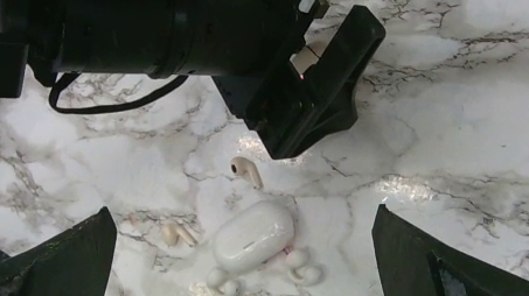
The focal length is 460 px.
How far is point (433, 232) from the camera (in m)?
0.299
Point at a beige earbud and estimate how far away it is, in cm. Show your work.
Pixel: (243, 167)
Edge pixels: (233, 160), (262, 181)
Apparent size = √((262 - 233)² + (181 - 160)²) = 36 px
True size ≈ 2.9 cm
Depth = focal length · true size / apparent size = 460 · 2.9 / 36 = 37.1 cm
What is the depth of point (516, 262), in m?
0.274
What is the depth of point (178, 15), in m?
0.204
